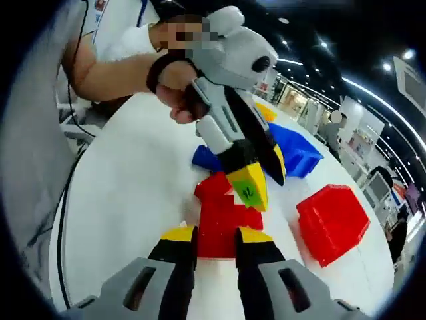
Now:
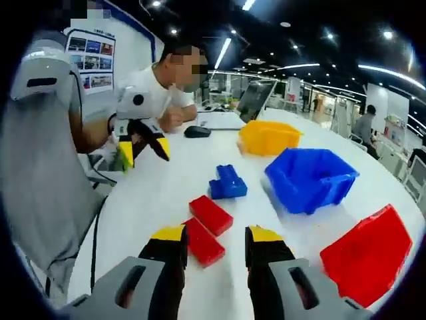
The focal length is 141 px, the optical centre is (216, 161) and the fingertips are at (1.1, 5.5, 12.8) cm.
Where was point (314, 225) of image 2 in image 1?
[286, 188]
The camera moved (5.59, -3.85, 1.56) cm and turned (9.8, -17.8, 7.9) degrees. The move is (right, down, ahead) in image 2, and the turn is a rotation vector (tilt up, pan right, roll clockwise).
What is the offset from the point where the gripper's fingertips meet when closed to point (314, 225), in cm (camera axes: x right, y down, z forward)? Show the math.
Same point in image 1: (286, 188)
Lens distortion: too large to triangulate
Estimated depth: about 17.3 cm
Right of the camera: about 16.3 cm
Down from the camera: about 10.6 cm
From the fingertips = (right, down, depth) - fingertips = (16.3, 10.6, 17.3) - (1.1, 5.5, 12.8) = (15.2, 5.1, 4.5) cm
Would closing now pinch that exact spot? no
